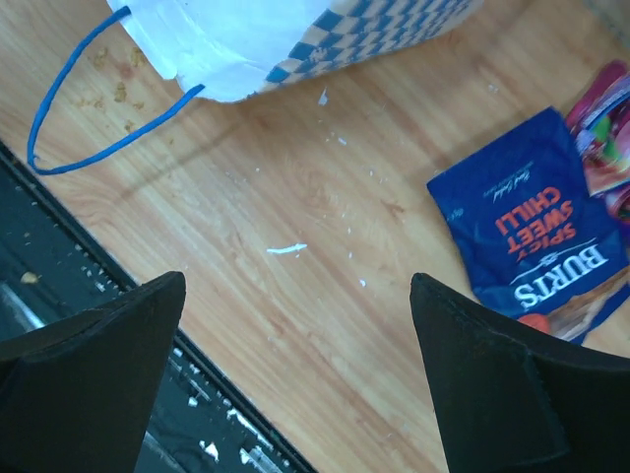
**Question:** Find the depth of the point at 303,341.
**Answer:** 32.4 centimetres.

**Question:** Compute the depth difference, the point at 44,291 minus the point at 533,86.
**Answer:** -4.7 centimetres.

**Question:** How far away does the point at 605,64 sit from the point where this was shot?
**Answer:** 36.4 centimetres.

